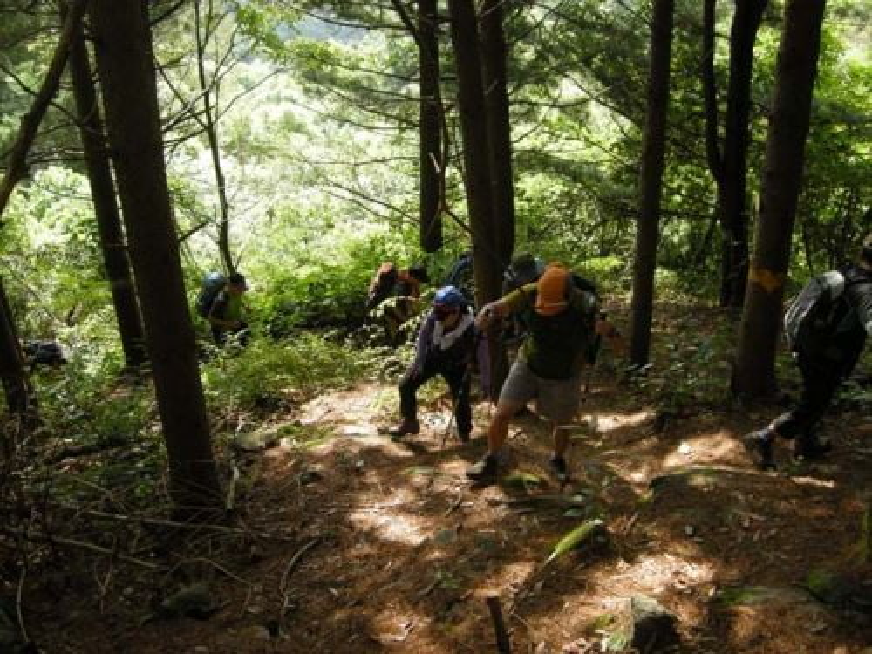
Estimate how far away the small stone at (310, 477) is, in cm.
694.7
